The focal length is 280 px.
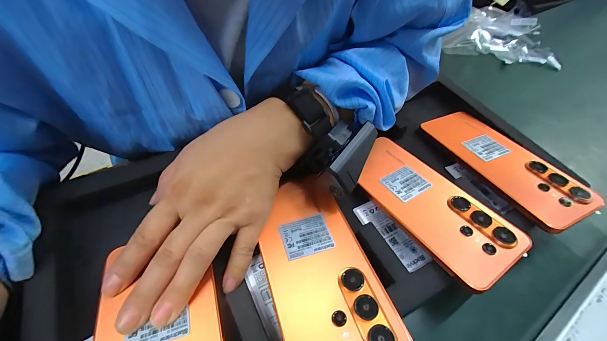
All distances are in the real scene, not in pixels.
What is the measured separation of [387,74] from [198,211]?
0.205 m

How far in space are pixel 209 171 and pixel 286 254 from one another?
0.287ft

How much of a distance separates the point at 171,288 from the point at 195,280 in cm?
1.6

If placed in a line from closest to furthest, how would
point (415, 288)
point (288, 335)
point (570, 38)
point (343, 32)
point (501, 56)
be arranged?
point (288, 335)
point (415, 288)
point (343, 32)
point (501, 56)
point (570, 38)

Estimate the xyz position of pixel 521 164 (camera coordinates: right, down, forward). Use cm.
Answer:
(22.6, -0.7, 28.7)

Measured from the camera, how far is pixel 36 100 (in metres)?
0.204

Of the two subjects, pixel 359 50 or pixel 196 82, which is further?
pixel 359 50

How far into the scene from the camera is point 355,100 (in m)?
0.237

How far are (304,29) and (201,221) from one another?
16.1 centimetres

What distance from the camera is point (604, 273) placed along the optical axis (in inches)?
9.51

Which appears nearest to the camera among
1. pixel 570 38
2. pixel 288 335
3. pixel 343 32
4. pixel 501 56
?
pixel 288 335

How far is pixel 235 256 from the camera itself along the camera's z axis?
0.216m

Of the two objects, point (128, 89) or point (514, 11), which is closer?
point (128, 89)

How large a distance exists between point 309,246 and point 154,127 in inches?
6.75

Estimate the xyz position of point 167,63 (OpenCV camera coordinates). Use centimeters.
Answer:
(-9.7, -7.7, 19.9)

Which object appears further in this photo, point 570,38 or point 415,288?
point 570,38

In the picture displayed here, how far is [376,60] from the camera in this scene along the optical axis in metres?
0.257

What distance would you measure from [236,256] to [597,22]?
1.113 meters

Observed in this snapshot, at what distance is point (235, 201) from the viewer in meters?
0.210

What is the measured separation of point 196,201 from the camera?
20.3 centimetres

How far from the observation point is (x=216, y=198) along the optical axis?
0.207m

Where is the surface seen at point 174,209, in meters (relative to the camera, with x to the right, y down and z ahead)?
(-0.095, 0.029, 0.205)

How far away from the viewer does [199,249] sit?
0.191 m
